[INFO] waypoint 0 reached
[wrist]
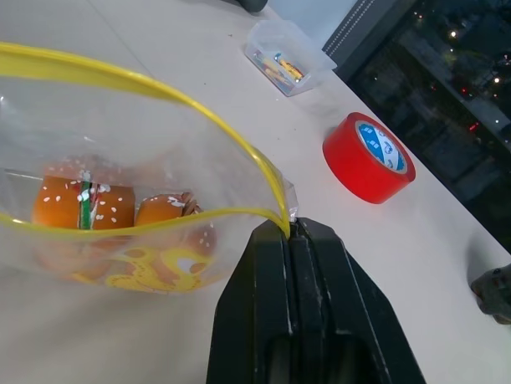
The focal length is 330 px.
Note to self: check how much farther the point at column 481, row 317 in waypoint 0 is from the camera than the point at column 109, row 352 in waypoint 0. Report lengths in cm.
20.4
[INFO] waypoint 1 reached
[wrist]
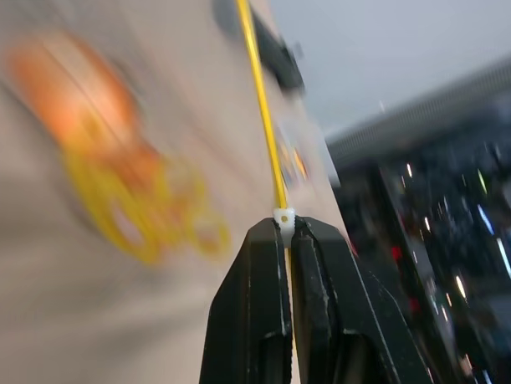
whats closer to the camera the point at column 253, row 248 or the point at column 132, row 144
point at column 253, row 248
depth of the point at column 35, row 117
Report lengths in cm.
16.4
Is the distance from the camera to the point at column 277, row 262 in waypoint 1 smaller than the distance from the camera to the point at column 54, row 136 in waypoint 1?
yes
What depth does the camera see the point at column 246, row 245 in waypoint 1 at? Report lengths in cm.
7.8
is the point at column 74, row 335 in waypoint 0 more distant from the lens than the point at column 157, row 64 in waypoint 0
no
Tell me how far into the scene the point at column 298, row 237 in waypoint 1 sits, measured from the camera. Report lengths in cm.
8.3
